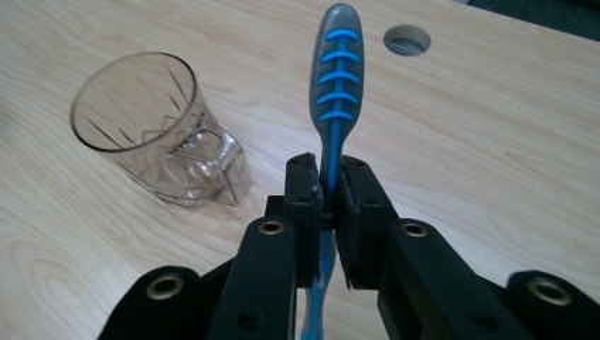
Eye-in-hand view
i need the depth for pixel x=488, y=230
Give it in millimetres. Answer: 230 mm.
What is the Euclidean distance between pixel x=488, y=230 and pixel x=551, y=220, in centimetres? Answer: 4.8 cm.
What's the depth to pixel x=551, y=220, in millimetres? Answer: 230 mm.
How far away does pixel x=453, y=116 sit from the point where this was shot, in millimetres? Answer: 281 mm.
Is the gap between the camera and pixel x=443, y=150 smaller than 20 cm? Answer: No.
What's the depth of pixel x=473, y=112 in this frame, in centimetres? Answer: 28.1 cm.
